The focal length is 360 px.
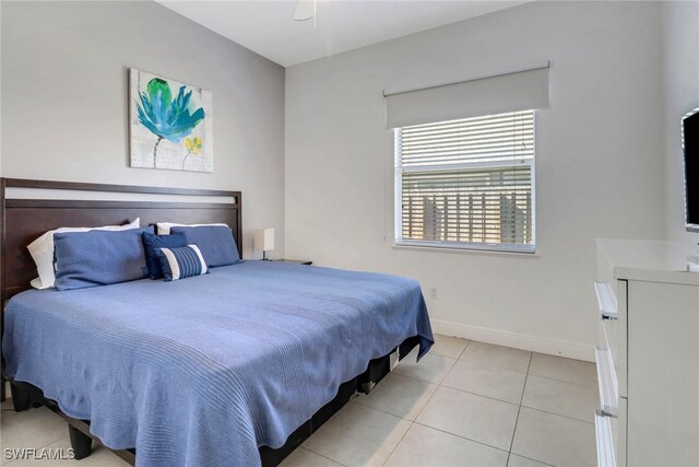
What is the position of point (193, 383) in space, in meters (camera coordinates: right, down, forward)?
(-0.49, 0.47, 1.12)

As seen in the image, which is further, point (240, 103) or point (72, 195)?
point (240, 103)

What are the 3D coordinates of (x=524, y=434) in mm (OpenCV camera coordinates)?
(921, 1055, 1869)

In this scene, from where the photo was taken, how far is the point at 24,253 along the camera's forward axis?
2236 millimetres

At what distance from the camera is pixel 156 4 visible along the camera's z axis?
295 cm

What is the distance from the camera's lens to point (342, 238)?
395cm

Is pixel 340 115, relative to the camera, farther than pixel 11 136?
Yes

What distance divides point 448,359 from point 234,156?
2.81 metres

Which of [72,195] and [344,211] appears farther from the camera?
[344,211]

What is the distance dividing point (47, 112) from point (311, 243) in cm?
256

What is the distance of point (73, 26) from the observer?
8.07 ft

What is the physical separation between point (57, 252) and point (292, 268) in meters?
1.55

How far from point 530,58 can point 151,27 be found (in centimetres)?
311

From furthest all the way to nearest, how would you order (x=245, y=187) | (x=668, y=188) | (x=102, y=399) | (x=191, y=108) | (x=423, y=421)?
(x=245, y=187), (x=191, y=108), (x=668, y=188), (x=423, y=421), (x=102, y=399)

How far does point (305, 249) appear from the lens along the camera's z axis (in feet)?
13.8

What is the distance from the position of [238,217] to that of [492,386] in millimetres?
2756

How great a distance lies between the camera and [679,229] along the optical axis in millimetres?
2104

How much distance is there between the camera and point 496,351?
2986 mm

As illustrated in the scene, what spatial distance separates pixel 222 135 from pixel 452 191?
7.63 feet

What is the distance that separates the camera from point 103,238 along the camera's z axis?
2363 mm

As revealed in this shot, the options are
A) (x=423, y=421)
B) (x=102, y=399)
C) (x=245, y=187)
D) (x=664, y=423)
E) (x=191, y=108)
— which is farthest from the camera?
(x=245, y=187)

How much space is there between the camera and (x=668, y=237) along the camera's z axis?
2371 millimetres

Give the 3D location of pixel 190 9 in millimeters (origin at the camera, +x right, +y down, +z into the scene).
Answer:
(-1355, -1909, 3035)
